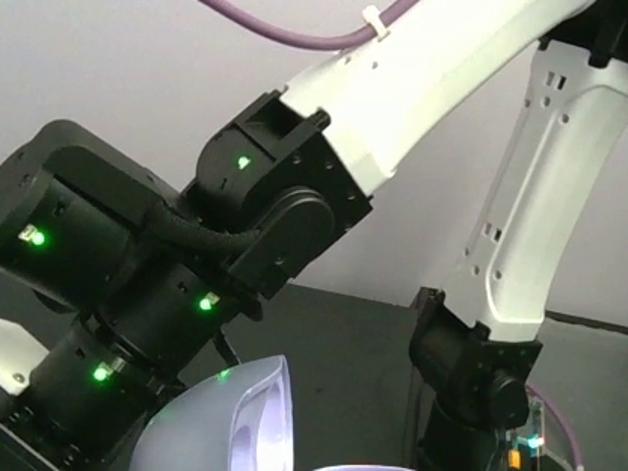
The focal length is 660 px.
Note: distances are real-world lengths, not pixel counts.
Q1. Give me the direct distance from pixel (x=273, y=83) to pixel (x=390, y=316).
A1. approx. 29.9 cm

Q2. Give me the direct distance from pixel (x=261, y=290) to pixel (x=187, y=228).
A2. approx. 4.5 cm

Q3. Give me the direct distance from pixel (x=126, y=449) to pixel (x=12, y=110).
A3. approx. 51.3 cm

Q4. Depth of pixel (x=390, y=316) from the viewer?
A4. approx. 75.6 cm

